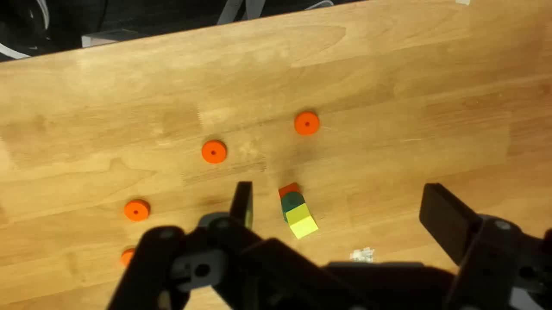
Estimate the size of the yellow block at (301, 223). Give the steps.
Physical size: about 4.1 cm
Edges: (294, 208), (307, 234)
Size in the image = sqrt((307 - 294)^2 + (234 - 208)^2) = 29 px
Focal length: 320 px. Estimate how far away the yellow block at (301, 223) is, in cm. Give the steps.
Depth = focal length * physical size / size in the image = 320 * 4.1 / 29 = 45.2 cm
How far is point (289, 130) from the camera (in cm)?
48.8
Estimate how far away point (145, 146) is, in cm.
46.7
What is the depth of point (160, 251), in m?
0.098
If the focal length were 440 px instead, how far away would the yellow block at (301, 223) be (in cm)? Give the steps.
Depth = focal length * physical size / size in the image = 440 * 4.1 / 29 = 62.2 cm
